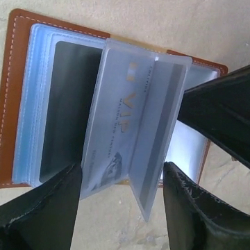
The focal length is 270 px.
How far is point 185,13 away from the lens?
186 mm

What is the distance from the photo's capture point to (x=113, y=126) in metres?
0.171

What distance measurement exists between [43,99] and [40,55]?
0.026 m

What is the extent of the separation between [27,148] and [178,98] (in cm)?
9.8

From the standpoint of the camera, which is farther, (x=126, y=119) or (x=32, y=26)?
(x=126, y=119)

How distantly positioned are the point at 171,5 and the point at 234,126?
0.091 m

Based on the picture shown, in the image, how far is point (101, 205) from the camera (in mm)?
208

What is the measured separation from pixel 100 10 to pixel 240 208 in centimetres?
23.0

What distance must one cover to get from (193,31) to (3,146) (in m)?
0.150

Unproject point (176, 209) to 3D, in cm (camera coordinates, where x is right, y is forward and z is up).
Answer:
(1.9, 10.0, -3.1)

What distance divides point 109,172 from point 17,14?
0.365ft

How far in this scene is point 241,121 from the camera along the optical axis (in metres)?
0.158

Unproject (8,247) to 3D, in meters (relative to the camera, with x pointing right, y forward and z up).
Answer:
(-0.026, 0.060, -0.027)

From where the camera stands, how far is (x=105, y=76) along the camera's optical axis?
0.157 m

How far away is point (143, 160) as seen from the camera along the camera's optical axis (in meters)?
0.178

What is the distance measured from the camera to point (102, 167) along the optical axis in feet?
0.589

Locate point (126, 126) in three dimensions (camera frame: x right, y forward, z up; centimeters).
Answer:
(0.1, 17.8, -0.1)

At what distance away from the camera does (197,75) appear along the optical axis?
20.3 centimetres

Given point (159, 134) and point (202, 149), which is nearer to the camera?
point (159, 134)

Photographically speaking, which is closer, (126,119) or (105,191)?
(126,119)

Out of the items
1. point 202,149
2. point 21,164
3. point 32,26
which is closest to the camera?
point 32,26

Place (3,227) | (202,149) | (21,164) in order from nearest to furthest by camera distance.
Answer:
(3,227) → (21,164) → (202,149)

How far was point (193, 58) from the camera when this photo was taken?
0.198 metres
